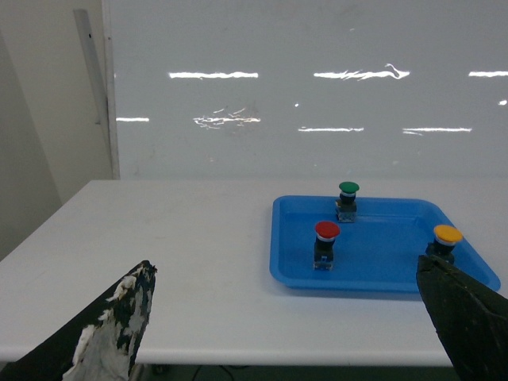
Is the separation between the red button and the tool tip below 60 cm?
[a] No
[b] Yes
[b] Yes
